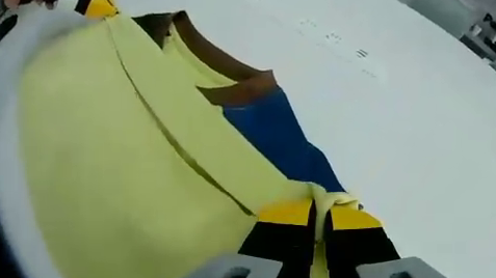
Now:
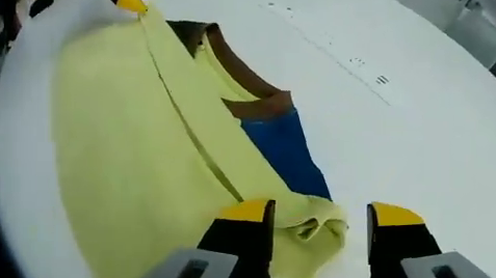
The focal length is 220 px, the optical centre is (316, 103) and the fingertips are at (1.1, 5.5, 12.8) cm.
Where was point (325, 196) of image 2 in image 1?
[327, 180]
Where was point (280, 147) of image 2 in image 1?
[269, 132]
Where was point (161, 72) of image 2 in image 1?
[129, 71]
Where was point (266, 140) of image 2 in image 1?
[253, 126]
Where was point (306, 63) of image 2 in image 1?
[282, 43]
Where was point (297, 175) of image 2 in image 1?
[293, 160]
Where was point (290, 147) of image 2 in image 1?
[281, 130]
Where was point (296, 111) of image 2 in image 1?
[282, 90]
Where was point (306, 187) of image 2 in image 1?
[305, 172]
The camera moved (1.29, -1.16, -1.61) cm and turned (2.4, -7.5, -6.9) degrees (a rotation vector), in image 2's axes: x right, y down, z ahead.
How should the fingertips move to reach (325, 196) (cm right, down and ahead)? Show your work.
Match in image 1: (327, 180)
Lens distortion: small
With the camera's turn undone = (327, 180) rotated by (-2.4, 7.5, 6.9) degrees = (346, 194)
Disparity in x = 346 - 325 = 21 px
Pixels from centre = 346 - 316 = 30 px
Depth = (focal length * move right - pixels from centre * move ahead) / disparity = (220 * 1.29 - 30 * (-1.61)) / 21 = (283.8 - (-48.3)) / 21 = 332.1 / 21 = 15.8 cm
Right of the camera ~ 0.7 cm
Down from the camera ~ 7.2 cm
From the fingertips = (right, down, depth) - fingertips = (0.7, 7.2, 15.8) - (1.1, 5.5, 12.8) = (-0.4, 1.7, 3.0) cm
Would the fingertips close on that exact spot? no
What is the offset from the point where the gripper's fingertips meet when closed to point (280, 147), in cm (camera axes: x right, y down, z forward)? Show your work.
Match in image 1: (269, 132)
Lens distortion: small
With the camera's turn undone = (269, 132) rotated by (-2.4, 7.5, 6.9) degrees = (295, 137)
Disparity in x = 295 - 280 = 15 px
Pixels from centre = 295 - 316 = -21 px
Depth = (focal length * move right - pixels from centre * move ahead) / disparity = (220 * 1.29 - (-21) * (-1.61)) / 15 = (283.8 - 33.81) / 15 = 249.99 / 15 = 16.7 cm
Right of the camera ~ -2.8 cm
Down from the camera ~ 3.5 cm
From the fingertips = (right, down, depth) - fingertips = (-2.8, 3.5, 16.7) - (1.1, 5.5, 12.8) = (-3.9, -2.0, 3.9) cm
Would the fingertips close on that exact spot? no
